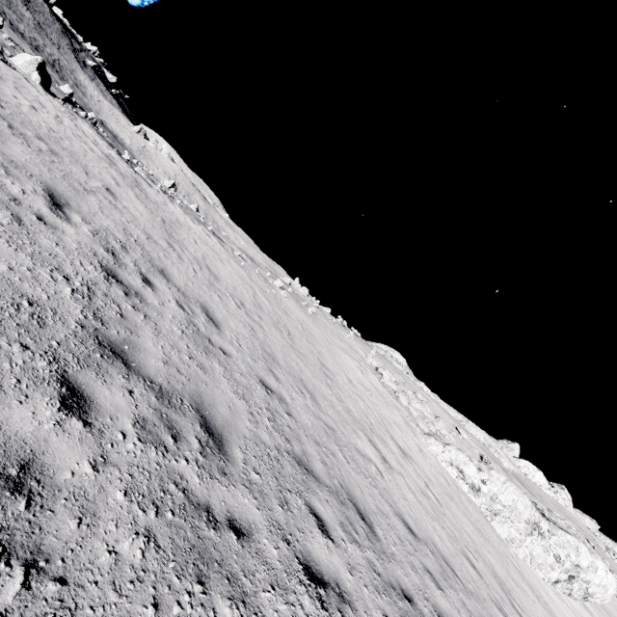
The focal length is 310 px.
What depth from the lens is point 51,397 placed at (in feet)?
9.65

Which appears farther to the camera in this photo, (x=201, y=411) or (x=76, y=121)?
(x=76, y=121)

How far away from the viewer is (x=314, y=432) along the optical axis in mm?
7910

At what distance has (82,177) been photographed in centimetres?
870

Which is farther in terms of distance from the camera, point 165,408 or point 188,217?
point 188,217

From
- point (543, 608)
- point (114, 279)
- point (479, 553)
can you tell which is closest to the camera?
point (114, 279)

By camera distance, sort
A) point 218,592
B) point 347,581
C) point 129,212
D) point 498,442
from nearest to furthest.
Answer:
point 218,592, point 347,581, point 129,212, point 498,442

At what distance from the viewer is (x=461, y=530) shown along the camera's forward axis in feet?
38.1

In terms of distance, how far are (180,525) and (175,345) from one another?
324 centimetres

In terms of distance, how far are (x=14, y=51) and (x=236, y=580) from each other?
44.2 metres

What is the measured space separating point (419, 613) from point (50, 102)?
70.5ft

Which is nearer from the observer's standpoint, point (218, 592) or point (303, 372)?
point (218, 592)

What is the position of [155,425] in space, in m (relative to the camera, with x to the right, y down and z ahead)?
(-1.87, 1.44, 3.79)

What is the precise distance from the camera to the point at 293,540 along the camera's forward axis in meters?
4.21

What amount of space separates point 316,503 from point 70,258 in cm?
589

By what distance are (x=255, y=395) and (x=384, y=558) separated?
13.0 feet

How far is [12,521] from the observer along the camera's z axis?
204cm

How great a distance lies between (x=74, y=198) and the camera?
7.16m

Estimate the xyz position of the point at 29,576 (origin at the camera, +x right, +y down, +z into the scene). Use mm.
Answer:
(-1729, 1663, 1911)

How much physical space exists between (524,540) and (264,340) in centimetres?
1664

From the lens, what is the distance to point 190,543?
2.97 m

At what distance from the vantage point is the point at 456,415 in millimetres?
32969

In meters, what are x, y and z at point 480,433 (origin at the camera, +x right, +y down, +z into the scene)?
(17.41, 12.63, 31.22)
